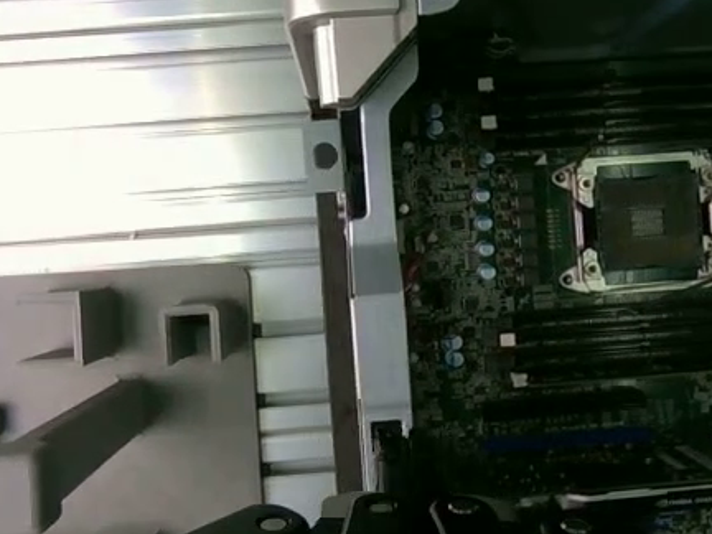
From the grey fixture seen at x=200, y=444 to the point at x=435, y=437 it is 13.2 cm.
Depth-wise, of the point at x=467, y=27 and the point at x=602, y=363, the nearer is the point at x=467, y=27.
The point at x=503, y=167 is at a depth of 35.5 cm.
